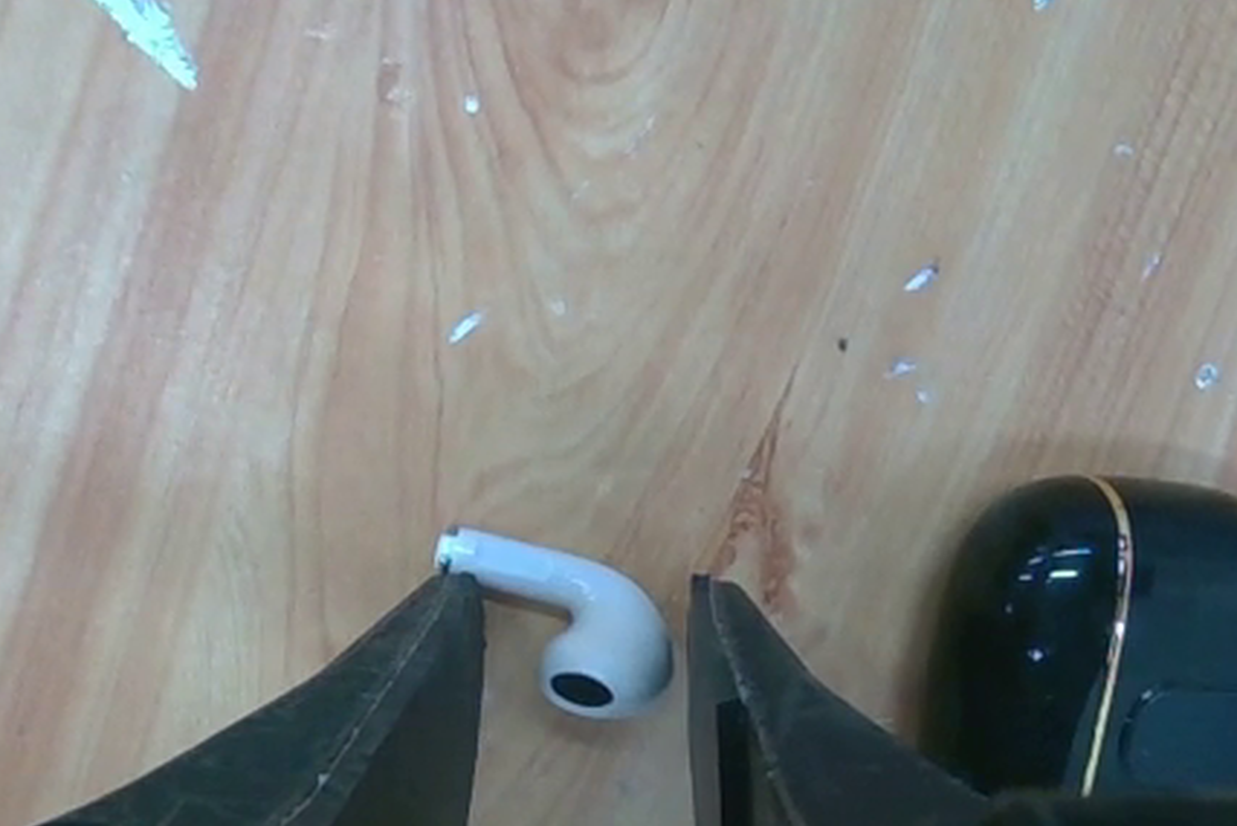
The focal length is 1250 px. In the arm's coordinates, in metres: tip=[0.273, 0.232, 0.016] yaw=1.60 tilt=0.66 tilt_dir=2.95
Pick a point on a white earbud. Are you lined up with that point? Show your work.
White earbud: at (606, 659)
Going straight down, the gripper lands at: (572, 606)
Gap right in the picture ≈ 0.004 m
Gap up in the picture ≈ -0.007 m
Picture right, in the arm's axes = (cos(yaw), sin(yaw)) = (cos(1.60), sin(1.60)) = (-0.029, 1.000)
Picture up, in the arm's axes = (-sin(yaw), cos(yaw)) = (-1.000, -0.029)
Move = gap right * picture right + gap up * picture up = 0.004 * (-0.029, 1.000) + (-0.007) * (-1.000, -0.029) = (0.007, 0.004) m
Target = tip + move = (0.273, 0.232) + (0.007, 0.004) = (0.280, 0.236) m
Length of the move = sqrt(0.007^2 + 0.004^2) = 0.008 m
Lined up (within 0.02 m)? 0.008 < 0.02, so yes
